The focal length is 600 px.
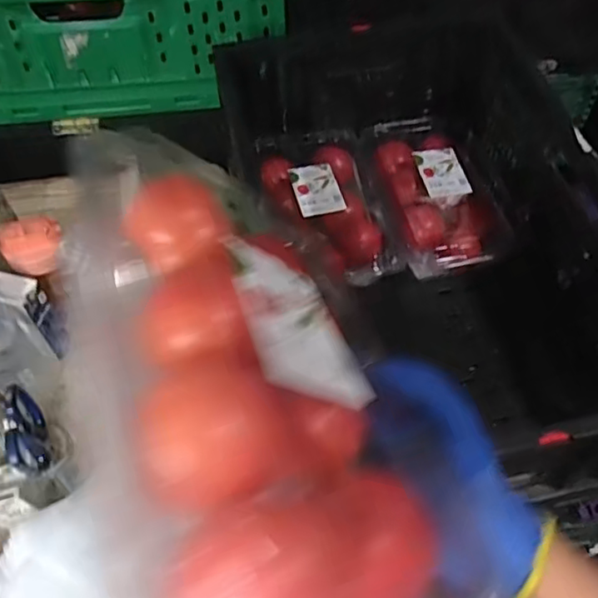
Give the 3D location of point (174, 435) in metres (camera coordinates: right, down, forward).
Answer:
(-0.049, 0.053, 0.235)

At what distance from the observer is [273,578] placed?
0.226m

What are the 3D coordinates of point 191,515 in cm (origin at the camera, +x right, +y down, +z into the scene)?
(-4.1, 8.2, 22.7)

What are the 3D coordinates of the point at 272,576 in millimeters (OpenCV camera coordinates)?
(-10, 106, 226)

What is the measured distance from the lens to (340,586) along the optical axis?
0.231 metres

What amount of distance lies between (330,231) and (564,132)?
313 millimetres

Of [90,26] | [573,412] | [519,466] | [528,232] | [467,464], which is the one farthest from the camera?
[90,26]

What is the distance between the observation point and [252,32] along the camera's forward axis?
0.935 meters

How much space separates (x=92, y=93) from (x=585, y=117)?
930 millimetres

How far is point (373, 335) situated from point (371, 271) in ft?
0.282

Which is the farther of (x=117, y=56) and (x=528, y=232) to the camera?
(x=117, y=56)

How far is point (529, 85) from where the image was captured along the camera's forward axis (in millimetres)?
758

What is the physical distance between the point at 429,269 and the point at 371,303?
0.294 ft

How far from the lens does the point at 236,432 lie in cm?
24.3

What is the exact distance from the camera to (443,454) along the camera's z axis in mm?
308

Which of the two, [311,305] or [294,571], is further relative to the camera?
[311,305]

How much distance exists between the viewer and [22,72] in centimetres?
94.1

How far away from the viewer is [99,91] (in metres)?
0.982

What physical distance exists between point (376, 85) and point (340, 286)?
320 millimetres

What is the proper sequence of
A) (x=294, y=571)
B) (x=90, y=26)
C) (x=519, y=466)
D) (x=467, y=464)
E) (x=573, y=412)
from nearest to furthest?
(x=294, y=571) → (x=467, y=464) → (x=519, y=466) → (x=573, y=412) → (x=90, y=26)

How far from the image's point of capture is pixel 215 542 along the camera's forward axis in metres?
0.226

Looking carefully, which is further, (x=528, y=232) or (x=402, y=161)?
(x=402, y=161)

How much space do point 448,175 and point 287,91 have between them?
0.257 m
